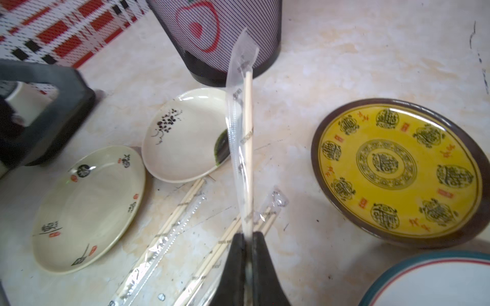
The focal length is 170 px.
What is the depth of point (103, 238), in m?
0.207
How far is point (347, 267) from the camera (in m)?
0.158
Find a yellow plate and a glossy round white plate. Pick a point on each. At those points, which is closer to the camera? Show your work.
Yellow plate: at (402, 172), depth ≈ 18.3 cm
Glossy round white plate: at (89, 206), depth ≈ 23.4 cm
Comparison: 18.3 < 23.4
Answer: yellow plate
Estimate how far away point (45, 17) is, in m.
0.409
